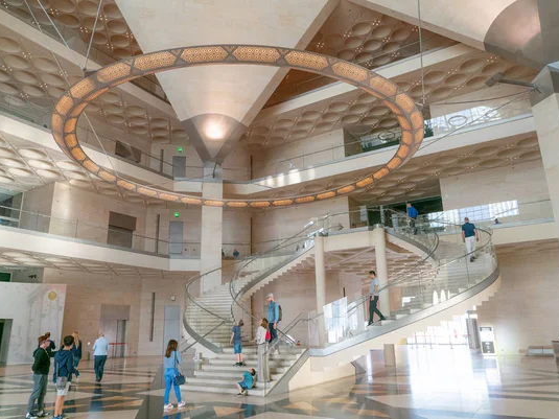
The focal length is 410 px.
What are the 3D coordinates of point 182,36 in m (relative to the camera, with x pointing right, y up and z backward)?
(-3.89, 6.94, -16.27)

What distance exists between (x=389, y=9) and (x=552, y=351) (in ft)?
52.4

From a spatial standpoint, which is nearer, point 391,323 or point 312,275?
point 391,323

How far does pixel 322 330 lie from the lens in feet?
37.0

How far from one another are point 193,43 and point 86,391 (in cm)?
1303

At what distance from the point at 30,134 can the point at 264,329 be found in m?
12.6

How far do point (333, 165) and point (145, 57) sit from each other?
1392 cm

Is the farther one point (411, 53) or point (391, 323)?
point (411, 53)

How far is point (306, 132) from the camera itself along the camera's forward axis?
25.7 meters

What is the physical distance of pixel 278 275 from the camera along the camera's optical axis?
1844 cm

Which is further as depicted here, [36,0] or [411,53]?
[411,53]

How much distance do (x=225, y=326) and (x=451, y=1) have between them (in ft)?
45.6

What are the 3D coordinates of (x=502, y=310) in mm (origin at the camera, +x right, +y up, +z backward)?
(10700, -4873, -19648)

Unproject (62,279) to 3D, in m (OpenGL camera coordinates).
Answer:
(-11.17, -3.60, -20.85)

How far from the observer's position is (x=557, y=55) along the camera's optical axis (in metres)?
12.7

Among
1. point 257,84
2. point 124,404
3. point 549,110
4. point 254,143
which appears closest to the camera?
point 124,404

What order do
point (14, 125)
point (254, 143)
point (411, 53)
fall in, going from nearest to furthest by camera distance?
point (14, 125) < point (411, 53) < point (254, 143)

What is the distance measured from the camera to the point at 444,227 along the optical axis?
17.8 m

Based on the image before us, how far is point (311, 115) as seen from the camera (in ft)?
76.7

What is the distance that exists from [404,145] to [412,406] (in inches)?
299

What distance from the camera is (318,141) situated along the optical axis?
26345mm

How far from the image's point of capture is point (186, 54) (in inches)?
356

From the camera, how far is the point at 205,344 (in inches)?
523
